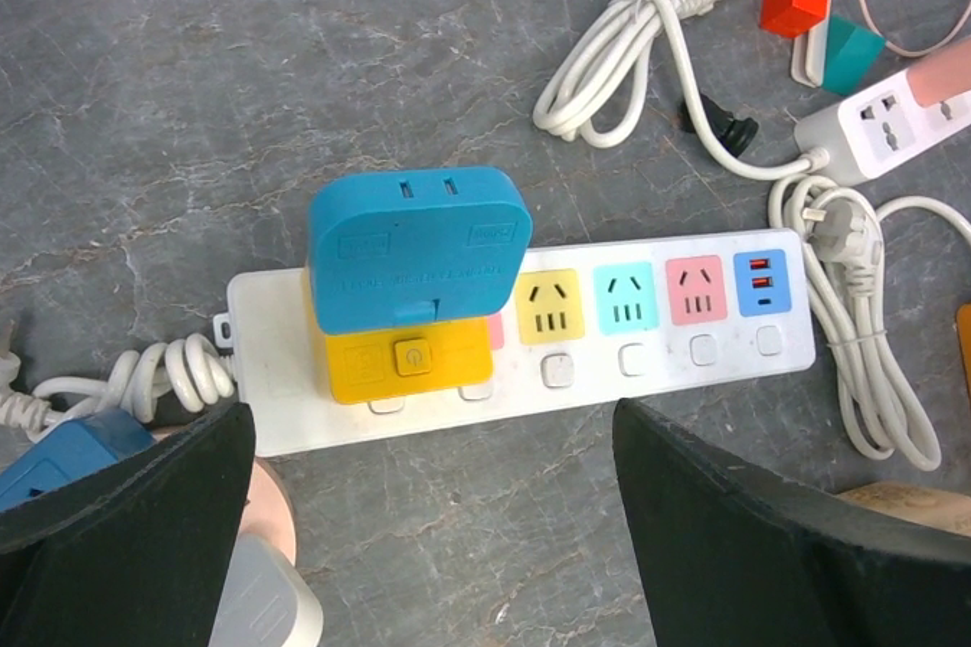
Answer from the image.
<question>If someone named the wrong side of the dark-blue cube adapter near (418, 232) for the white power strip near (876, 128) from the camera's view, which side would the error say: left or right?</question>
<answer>left</answer>
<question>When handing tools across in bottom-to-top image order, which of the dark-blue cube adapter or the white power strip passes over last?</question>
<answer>the white power strip</answer>
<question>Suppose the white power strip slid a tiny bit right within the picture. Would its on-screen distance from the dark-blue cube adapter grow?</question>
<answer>yes</answer>
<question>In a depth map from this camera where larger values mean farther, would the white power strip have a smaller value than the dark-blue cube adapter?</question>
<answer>no</answer>
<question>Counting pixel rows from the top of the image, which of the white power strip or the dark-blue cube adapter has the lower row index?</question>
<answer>the white power strip</answer>
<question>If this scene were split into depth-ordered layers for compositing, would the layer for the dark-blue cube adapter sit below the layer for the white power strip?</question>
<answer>no</answer>
